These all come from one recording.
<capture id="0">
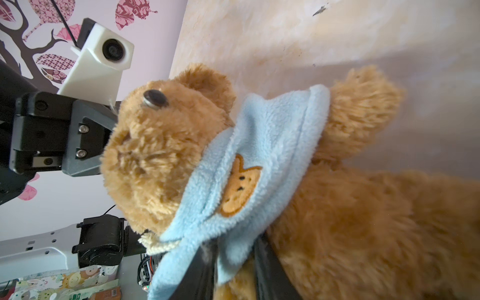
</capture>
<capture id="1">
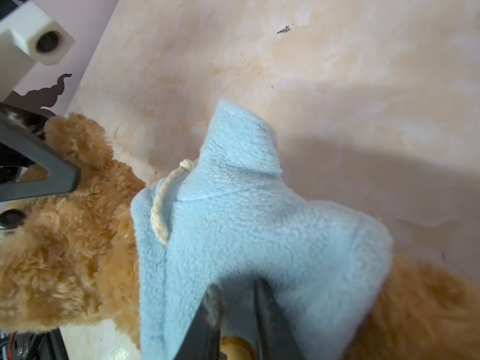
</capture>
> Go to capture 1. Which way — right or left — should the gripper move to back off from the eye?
right
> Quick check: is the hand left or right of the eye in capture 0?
right
